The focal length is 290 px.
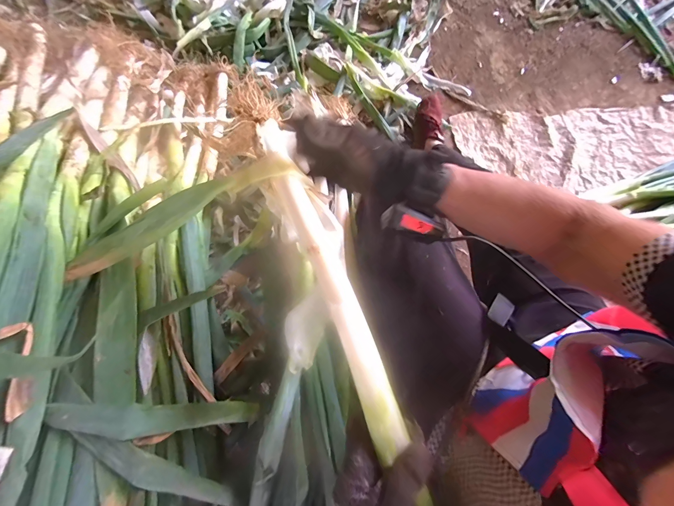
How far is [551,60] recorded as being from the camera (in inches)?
43.17

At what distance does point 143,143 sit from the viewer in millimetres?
521

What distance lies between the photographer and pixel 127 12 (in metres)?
1.20

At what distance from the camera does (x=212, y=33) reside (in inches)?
41.21

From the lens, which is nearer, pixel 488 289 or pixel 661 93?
pixel 488 289

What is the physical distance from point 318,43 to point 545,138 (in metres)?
0.84

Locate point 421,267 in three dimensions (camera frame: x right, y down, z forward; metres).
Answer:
(0.118, 0.020, 0.412)

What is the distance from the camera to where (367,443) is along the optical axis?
0.846 ft

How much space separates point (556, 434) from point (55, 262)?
0.55 m

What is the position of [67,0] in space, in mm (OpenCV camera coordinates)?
(-1128, -1055, 1236)

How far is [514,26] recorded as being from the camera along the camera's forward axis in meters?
1.14

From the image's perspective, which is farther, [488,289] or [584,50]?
[584,50]

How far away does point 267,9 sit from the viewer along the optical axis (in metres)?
1.05

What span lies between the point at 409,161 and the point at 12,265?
1.491 ft

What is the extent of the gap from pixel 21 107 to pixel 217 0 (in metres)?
0.95

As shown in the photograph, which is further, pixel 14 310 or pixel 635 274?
pixel 14 310

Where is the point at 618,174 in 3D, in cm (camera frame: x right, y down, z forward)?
(92.6, -25.7, 96.5)

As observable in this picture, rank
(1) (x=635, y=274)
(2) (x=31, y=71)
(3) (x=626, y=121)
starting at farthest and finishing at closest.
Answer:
(3) (x=626, y=121) > (2) (x=31, y=71) > (1) (x=635, y=274)

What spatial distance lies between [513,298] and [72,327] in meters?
0.67

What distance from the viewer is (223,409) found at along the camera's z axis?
41.2cm

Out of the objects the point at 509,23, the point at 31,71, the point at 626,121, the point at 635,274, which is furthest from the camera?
the point at 509,23

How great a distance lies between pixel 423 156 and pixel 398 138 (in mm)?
727

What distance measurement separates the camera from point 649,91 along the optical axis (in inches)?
40.98
